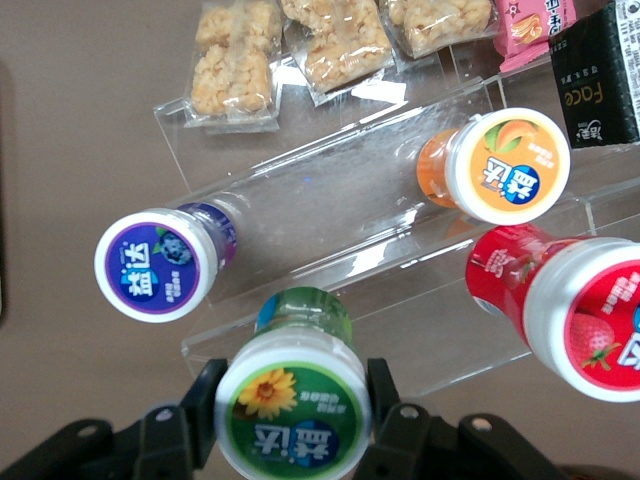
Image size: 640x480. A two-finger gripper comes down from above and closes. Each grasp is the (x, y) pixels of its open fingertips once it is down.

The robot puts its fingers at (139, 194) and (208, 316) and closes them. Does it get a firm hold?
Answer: Yes

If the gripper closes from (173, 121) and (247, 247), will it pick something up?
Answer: No

